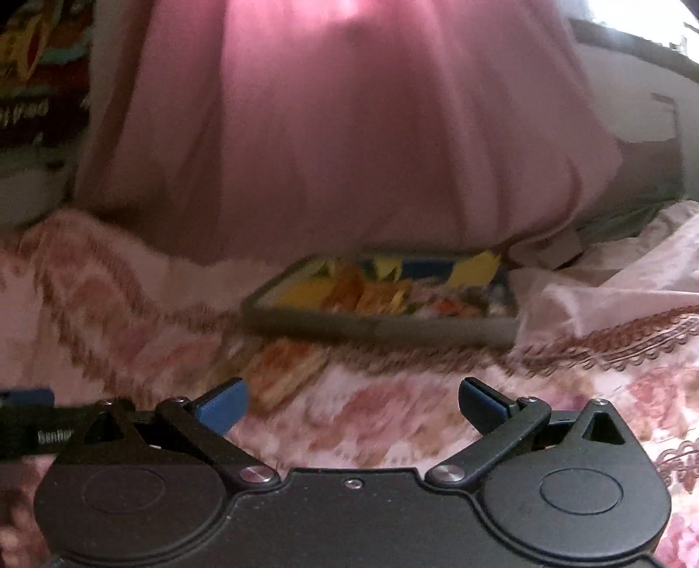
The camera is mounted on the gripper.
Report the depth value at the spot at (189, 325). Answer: Approximately 45.1 cm.
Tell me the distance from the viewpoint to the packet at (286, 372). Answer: The camera is 32.9 cm from the packet at (286, 372).
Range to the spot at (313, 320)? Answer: Somewhere near 39.1 cm.
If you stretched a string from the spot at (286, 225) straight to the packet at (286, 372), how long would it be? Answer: Close to 51.0 cm.
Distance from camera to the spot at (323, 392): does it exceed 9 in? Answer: yes
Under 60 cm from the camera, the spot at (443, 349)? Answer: yes
